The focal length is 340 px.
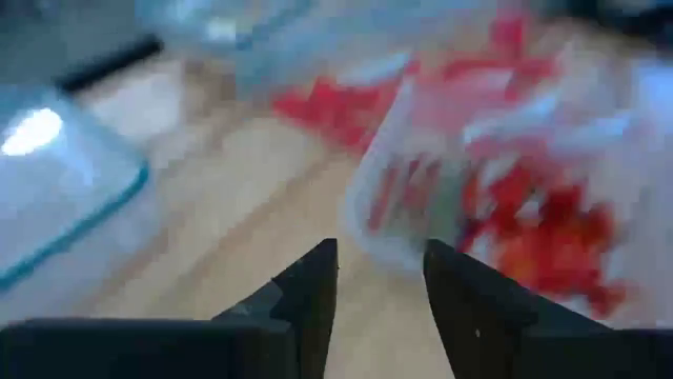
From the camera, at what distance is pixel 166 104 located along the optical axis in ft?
1.42

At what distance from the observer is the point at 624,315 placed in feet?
0.91

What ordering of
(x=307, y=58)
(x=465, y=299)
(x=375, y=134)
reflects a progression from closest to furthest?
1. (x=465, y=299)
2. (x=375, y=134)
3. (x=307, y=58)

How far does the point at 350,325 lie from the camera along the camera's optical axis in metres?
0.27

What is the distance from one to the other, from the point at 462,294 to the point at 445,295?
0.01 metres

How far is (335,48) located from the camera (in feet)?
1.72

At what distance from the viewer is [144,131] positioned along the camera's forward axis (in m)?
0.40

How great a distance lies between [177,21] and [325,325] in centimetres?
47.3

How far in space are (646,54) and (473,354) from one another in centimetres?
68.6

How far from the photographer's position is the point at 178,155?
0.38 meters

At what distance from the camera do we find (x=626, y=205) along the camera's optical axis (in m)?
0.34

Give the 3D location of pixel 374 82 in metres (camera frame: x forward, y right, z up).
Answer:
(0.468, 0.049, 0.151)

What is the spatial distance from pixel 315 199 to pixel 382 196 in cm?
6.7

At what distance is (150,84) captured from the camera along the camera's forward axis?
0.46 metres

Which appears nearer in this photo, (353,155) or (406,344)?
(406,344)

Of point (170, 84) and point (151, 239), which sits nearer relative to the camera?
point (151, 239)

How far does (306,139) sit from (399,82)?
0.536 ft

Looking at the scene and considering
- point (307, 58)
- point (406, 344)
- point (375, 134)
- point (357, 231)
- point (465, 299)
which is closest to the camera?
point (465, 299)

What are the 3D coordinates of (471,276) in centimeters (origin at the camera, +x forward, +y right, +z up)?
(7.5, 2.9, -1.9)

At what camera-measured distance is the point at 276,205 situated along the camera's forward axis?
33.9 centimetres

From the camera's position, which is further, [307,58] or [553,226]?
[307,58]

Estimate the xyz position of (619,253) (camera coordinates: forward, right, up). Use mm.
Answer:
(310, 258, -56)

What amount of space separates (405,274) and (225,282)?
0.15 m
